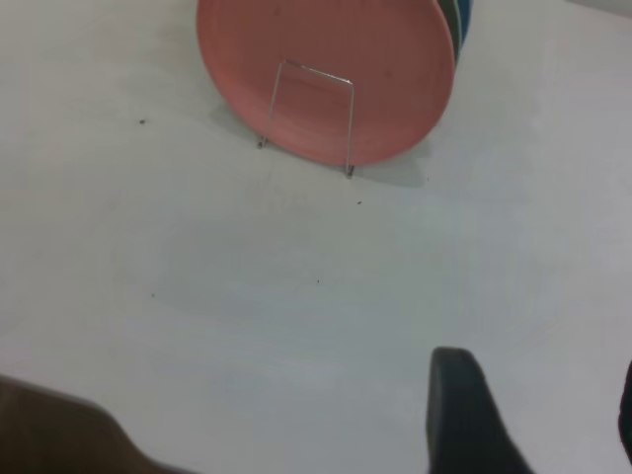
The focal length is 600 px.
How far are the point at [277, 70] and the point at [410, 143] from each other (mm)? 129 mm.
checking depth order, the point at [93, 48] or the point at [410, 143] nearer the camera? The point at [410, 143].
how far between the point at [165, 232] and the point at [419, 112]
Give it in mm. 226 mm.
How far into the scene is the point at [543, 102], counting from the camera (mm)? 606 mm.
